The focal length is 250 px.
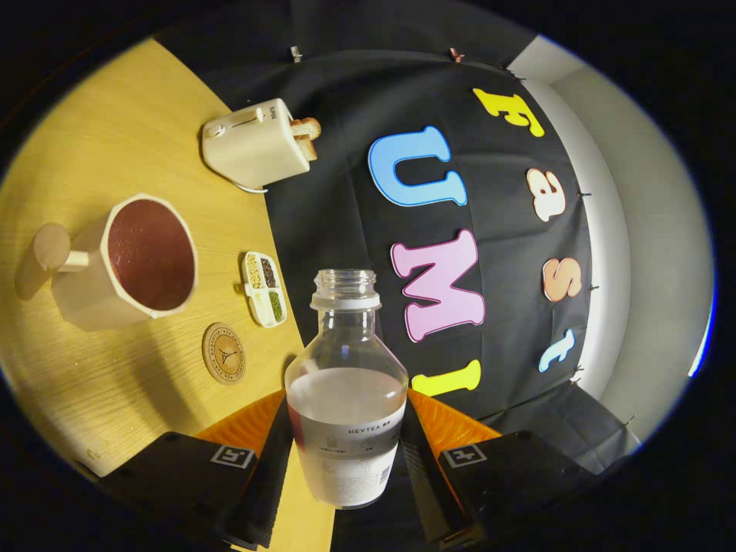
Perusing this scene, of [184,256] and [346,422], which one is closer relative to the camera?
[346,422]

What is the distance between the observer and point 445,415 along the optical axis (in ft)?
0.33

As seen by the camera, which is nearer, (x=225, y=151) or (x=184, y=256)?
(x=184, y=256)

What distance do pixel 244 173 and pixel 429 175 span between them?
1.864ft

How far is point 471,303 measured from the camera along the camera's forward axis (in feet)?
2.64

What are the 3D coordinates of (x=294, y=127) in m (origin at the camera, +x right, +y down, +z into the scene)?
(-0.142, -0.347, 0.408)

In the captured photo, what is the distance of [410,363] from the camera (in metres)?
0.80

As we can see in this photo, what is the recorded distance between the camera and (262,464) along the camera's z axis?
2.35 inches

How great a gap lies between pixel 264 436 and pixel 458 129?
3.402ft

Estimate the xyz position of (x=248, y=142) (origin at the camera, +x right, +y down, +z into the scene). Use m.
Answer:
(-0.194, -0.261, 0.331)

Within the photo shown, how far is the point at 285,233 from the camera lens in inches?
28.41

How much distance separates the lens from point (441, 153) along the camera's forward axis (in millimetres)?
743

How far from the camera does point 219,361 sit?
260 mm

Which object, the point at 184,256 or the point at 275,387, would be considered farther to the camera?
the point at 275,387

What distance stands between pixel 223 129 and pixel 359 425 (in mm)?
500

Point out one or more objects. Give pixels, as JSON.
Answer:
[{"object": "uncapped clear plastic bottle", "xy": [346, 382]}, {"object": "yellow wooden table", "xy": [108, 153]}, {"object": "cream cup", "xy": [123, 265]}]

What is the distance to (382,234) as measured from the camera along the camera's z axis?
75.1cm

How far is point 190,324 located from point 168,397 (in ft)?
0.36
